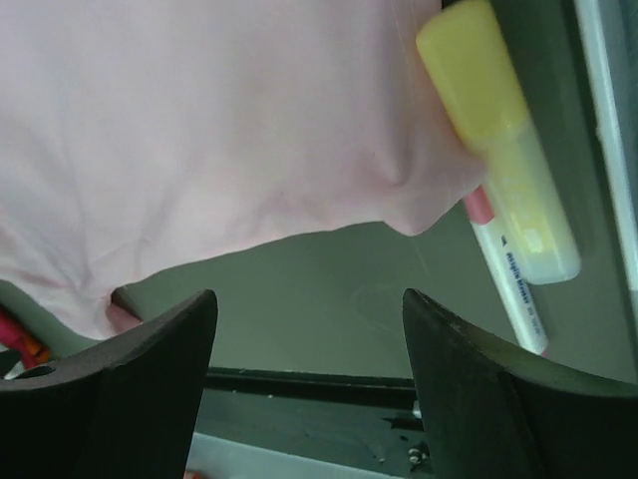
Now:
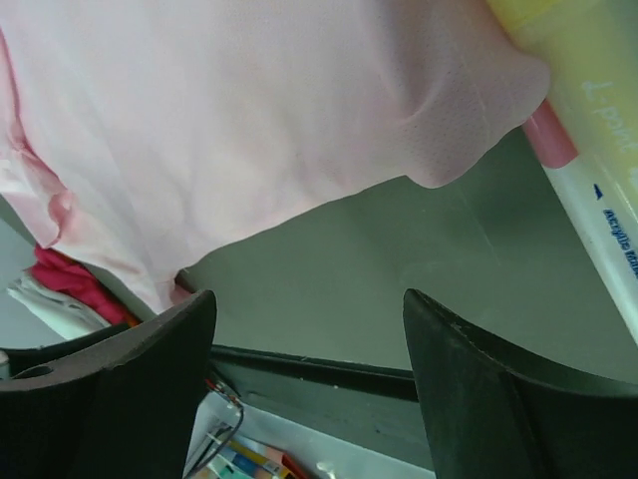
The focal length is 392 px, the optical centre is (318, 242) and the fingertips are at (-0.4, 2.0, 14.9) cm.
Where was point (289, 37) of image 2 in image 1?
[296, 108]
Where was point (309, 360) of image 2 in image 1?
[246, 372]
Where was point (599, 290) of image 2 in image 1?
[498, 306]
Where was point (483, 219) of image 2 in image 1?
[425, 254]
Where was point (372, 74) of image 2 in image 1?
[367, 149]
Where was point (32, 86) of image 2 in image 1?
out of view
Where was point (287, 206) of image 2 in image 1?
[261, 233]
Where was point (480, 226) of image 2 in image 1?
[422, 257]
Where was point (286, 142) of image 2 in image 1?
[274, 183]
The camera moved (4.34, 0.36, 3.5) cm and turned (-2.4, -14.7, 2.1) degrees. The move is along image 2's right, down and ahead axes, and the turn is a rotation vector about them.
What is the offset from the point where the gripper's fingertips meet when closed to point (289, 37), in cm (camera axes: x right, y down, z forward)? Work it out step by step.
Match in image 1: (296, 108)
Lens distortion: small
Corrected for the turn = (296, 108) rotated by (2.4, 14.7, -2.1) degrees = (393, 86)
Parallax in x = 393 - 289 = 104 px
Pixels from centre = 393 - 318 = 75 px
Depth = (focal length * move right - pixels from centre * move ahead) / parallax = (392 * 4.34 - 75 * 3.5) / 104 = (1701.28 - 262.5) / 104 = 1438.78 / 104 = 13.8 cm
Right of the camera = (x - centre x) * depth / focal length = (289 - 318) * 13.8 / 392 = -1.0 cm
Down from the camera = (y - centre y) * depth / focal length = (37 - 242) * 13.8 / 392 = -7.2 cm
Offset = (right, down, depth) - fingertips = (-1.0, -7.2, 13.8) - (-0.4, 2.0, 14.9) = (-0.6, -9.2, -1.1) cm
Is that point where the fingertips would close? no
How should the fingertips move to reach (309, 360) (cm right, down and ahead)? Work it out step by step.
Match in image 1: (246, 372)
Lens distortion: small
Corrected for the turn = (246, 372) rotated by (2.4, 14.7, -2.1) degrees = (352, 353)
Parallax in x = 352 - 309 = 43 px
Pixels from centre = 352 - 318 = 34 px
Depth = (focal length * move right - pixels from centre * move ahead) / parallax = (392 * 4.34 - 34 * 3.5) / 43 = (1701.28 - 119) / 43 = 1582.28 / 43 = 36.8 cm
Right of the camera = (x - centre x) * depth / focal length = (309 - 318) * 36.8 / 392 = -0.8 cm
Down from the camera = (y - centre y) * depth / focal length = (360 - 242) * 36.8 / 392 = 11.1 cm
Offset = (right, down, depth) - fingertips = (-0.8, 11.1, 36.8) - (-0.4, 2.0, 14.9) = (-0.4, 9.1, 21.9) cm
Is that point where the fingertips would close? no
